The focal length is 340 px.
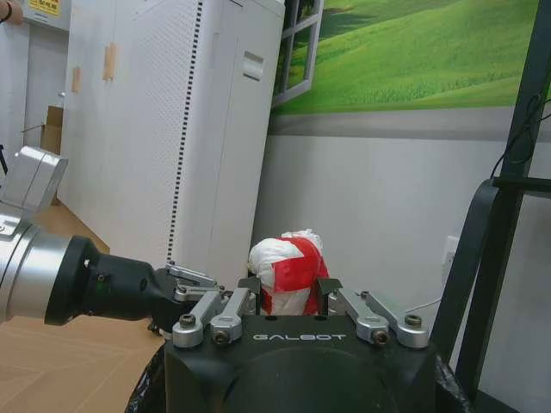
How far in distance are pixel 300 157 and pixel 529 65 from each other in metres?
0.788

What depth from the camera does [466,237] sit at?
64.1 centimetres

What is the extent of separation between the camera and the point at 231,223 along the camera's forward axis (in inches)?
42.63

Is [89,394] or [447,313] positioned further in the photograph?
[89,394]

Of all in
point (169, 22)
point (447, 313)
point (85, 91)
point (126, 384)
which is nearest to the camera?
point (447, 313)

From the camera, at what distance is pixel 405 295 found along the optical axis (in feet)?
3.275

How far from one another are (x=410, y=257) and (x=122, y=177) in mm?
1066

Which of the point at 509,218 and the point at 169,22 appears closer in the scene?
the point at 509,218

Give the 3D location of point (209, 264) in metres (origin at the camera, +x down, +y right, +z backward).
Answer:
(0.174, -0.192, -1.058)

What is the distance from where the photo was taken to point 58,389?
74.2cm

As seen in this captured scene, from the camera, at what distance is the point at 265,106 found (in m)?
1.085

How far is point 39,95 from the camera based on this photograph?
2.700m

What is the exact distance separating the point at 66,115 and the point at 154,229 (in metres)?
1.874

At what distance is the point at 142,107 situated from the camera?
1.167 metres

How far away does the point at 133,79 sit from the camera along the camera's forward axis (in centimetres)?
124.7

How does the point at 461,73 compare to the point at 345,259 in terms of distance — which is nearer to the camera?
the point at 461,73

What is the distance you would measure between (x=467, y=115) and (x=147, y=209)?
3.219ft

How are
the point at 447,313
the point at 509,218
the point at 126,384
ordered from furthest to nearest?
the point at 126,384 → the point at 509,218 → the point at 447,313

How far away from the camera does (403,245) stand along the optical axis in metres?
1.010

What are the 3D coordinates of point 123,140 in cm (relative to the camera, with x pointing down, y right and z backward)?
(-26.8, -57.3, -130.8)

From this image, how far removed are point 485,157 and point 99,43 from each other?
1.895 m

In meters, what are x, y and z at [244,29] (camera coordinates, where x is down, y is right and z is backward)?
(-0.525, -0.075, -0.979)

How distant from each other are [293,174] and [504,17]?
80.4cm
